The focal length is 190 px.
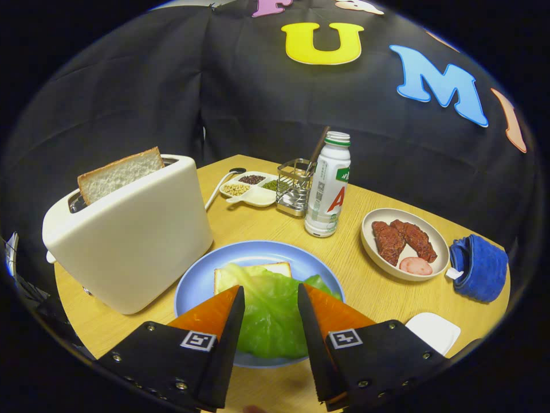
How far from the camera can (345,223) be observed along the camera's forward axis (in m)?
0.386

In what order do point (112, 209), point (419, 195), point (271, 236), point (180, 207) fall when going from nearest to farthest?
1. point (112, 209)
2. point (180, 207)
3. point (271, 236)
4. point (419, 195)

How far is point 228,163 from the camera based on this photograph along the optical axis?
72.1 centimetres

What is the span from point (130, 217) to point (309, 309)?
0.184m

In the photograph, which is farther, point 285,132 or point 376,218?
point 285,132

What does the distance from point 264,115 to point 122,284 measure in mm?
722

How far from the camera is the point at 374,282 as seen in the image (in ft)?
0.804

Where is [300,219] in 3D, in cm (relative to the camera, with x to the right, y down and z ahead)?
(5.5, 3.1, 40.0)

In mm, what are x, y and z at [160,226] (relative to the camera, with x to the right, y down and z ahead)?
(-133, 26, 189)

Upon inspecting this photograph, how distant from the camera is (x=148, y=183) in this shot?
0.161 meters

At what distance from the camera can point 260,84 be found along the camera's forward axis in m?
0.573

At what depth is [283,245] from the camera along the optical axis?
0.272m

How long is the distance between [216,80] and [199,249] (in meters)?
0.847

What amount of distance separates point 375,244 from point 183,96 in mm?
1003

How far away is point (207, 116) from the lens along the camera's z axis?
789 millimetres

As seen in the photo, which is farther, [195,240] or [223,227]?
[223,227]

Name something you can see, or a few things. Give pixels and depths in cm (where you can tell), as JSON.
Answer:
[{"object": "cream plate", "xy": [368, 230]}, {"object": "blue cloth", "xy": [480, 267]}, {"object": "green leaf", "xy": [269, 313]}, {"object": "white tray", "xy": [433, 331]}, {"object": "wire cutlery holder", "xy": [294, 187]}, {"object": "white bottle", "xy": [327, 187], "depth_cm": 28.6}]

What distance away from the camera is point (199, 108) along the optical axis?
0.779 meters
